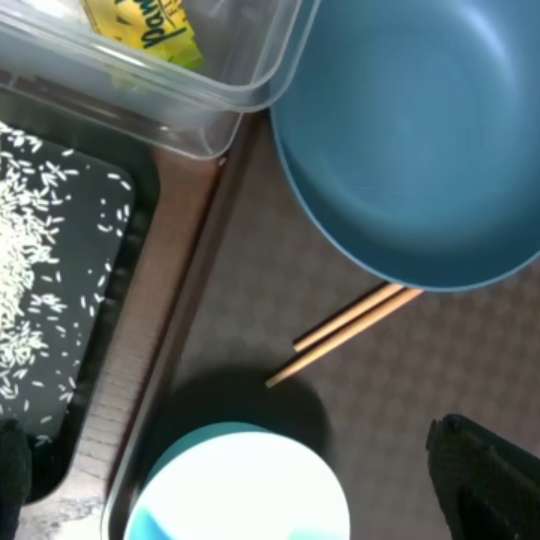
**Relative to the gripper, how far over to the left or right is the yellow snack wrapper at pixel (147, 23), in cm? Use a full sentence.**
Measured left/right from the fingertips, the yellow snack wrapper at pixel (147, 23) sits 3.8cm left.

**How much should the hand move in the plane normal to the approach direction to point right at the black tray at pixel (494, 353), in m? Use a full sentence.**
To center the black tray at pixel (494, 353) on the tool axis, the gripper moves 0.184m right and 0.124m down.

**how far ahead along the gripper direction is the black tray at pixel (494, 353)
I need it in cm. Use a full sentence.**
The axial distance from the jaws to the black tray at pixel (494, 353) is 20.3cm.

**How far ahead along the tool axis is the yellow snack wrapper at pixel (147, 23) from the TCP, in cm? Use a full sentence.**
To be level with the yellow snack wrapper at pixel (147, 23), the gripper must still advance 19.7cm.

